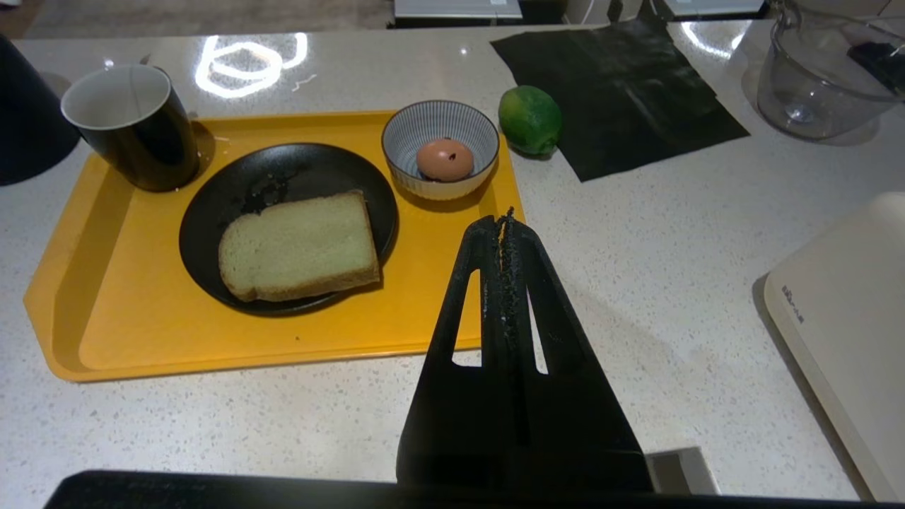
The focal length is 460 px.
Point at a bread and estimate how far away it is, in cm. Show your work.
Pixel: (297, 253)
Opposite edges: (219, 262), (372, 237)
Apparent size = sqrt((372 - 219)^2 + (262 - 237)^2) = 155 px
Physical size: about 13.5 cm
Distance = focal length * physical size / apparent size = 460 * 13.5 / 155 = 40.1 cm
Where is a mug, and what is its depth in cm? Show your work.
Pixel: (121, 104)
Opposite edges: (103, 157), (175, 92)
Apparent size = sqrt((175 - 103)^2 + (157 - 92)^2) = 97 px
Physical size: about 8.9 cm
Distance = focal length * physical size / apparent size = 460 * 8.9 / 97 = 42.2 cm
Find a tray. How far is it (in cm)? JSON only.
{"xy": [127, 320], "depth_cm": 39.3}
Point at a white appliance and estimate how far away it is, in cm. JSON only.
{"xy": [834, 290], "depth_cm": 34.4}
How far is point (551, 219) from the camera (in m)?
0.478
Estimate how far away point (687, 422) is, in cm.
36.9
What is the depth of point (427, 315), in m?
0.410
